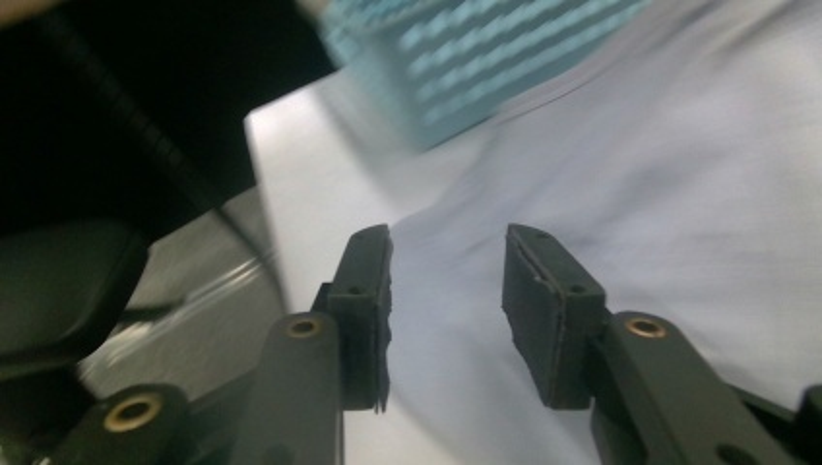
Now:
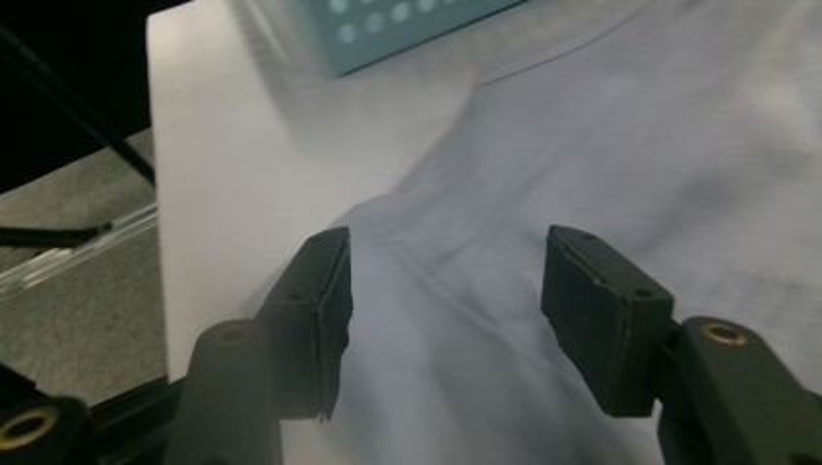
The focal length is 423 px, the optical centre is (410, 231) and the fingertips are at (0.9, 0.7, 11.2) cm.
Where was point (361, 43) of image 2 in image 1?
[443, 121]
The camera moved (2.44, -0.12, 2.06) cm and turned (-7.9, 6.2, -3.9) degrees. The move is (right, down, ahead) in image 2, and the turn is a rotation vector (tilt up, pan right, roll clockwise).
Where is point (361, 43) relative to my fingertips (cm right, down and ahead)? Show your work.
Same point in image 1: (443, 121)
Lens distortion: small
Corrected for the turn = (443, 121) rotated by (7.9, -6.2, 3.9) degrees = (407, 58)
Shift in x = 407 - 361 = 46 px
Pixels from centre = 407 - 410 = -3 px
Depth = (focal length · move right - pixels from centre · move ahead) / shift = (423 · 2.44 - (-3) · 2.06) / 46 = (1032.12 - (-6.18)) / 46 = 1038.3 / 46 = 22.6 cm
Right of the camera = (x - centre x) · depth / focal length = (361 - 410) · 22.6 / 423 = -2.6 cm
Down from the camera = (y - centre y) · depth / focal length = (43 - 231) · 22.6 / 423 = -10.0 cm
Offset = (right, down, depth) - fingertips = (-2.6, -10.0, 22.6) - (0.9, 0.7, 11.2) = (-3.5, -10.7, 11.4) cm
Between the fingers? no
